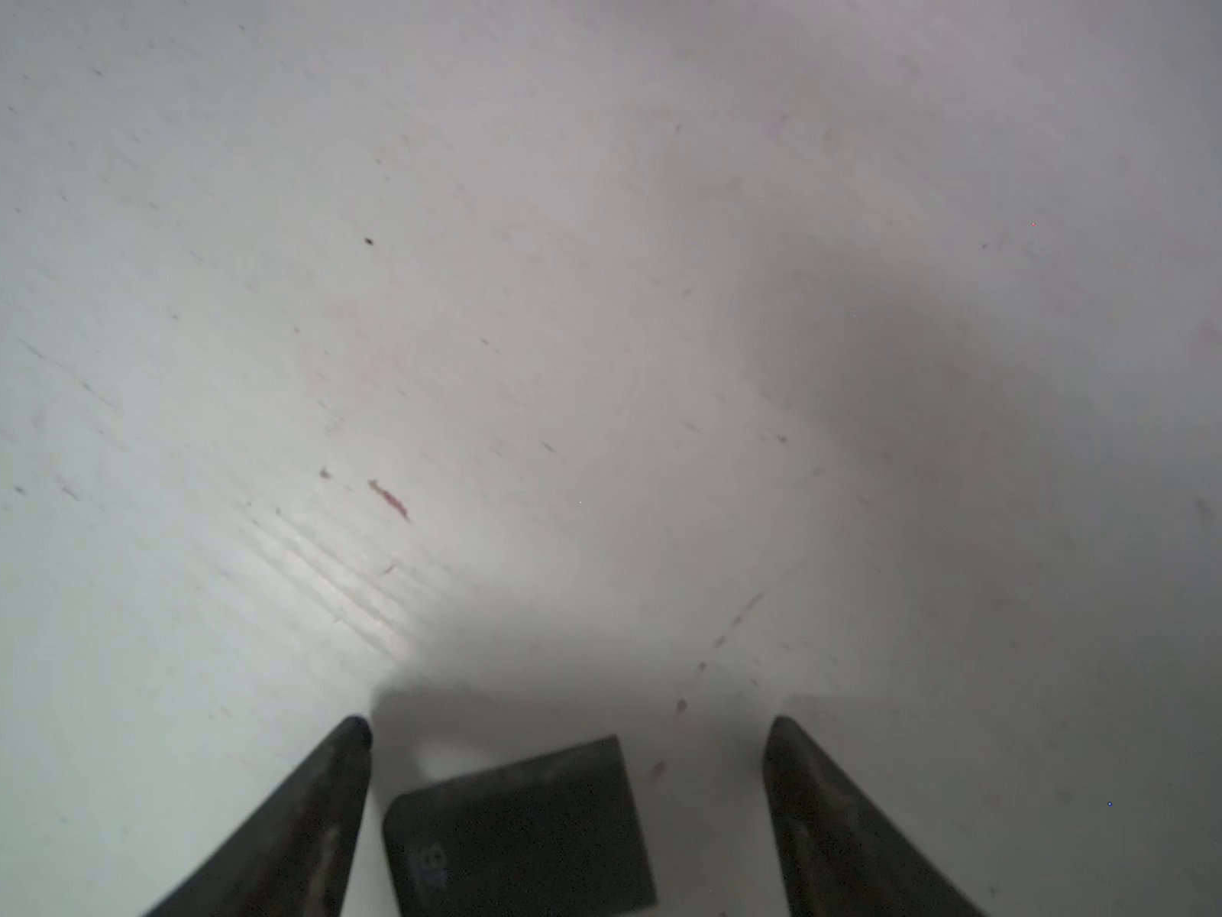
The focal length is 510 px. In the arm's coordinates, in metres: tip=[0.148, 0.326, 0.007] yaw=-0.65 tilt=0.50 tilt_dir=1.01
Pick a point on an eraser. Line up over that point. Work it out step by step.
Eraser: at (522, 827)
Where the gripper would land: (558, 749)
Error right in the picture ≈ -0.006 m
Error up in the picture ≈ -0.009 m
Picture right, in the arm's axes = (cos(yaw), sin(yaw)) = (cos(-0.65), sin(-0.65)) = (0.796, -0.605)
Picture up, in the arm's axes = (-sin(yaw), cos(yaw)) = (0.605, 0.796)
Move = error right * picture right + error up * picture up = -0.006 * (0.796, -0.605) + (-0.009) * (0.605, 0.796) = (-0.010, -0.004) m
New position = tip + move = (0.148, 0.326) + (-0.010, -0.004) = (0.138, 0.322) m
Length of the move = sqrt((-0.010)^2 + (-0.004)^2) = 0.011 m
Already lined up (within 0.02 m)? 0.011 < 0.02, so yes
